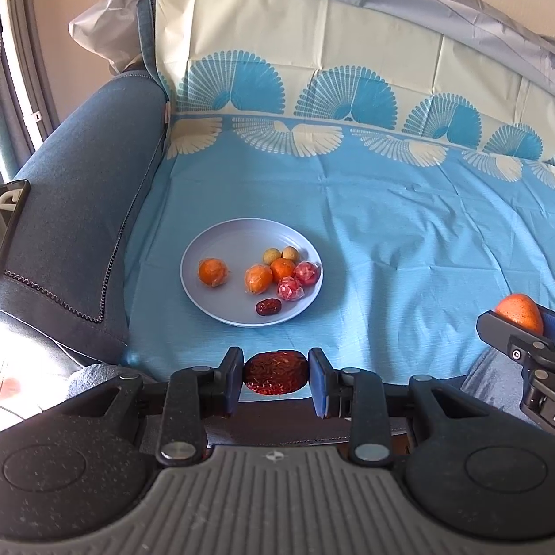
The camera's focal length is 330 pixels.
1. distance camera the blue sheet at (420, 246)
Estimated at 53.4 cm.
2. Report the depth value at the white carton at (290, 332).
I don't see the white carton anywhere in the frame.
